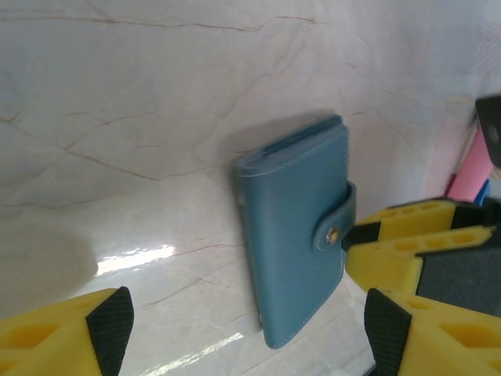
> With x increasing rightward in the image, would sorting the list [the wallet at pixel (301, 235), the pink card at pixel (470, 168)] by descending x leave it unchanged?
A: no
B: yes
A
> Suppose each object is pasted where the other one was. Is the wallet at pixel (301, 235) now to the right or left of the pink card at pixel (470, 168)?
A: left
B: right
B
